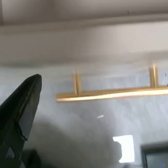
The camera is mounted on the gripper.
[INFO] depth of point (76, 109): 657 millimetres
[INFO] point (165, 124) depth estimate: 639 millimetres
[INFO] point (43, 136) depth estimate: 665 millimetres
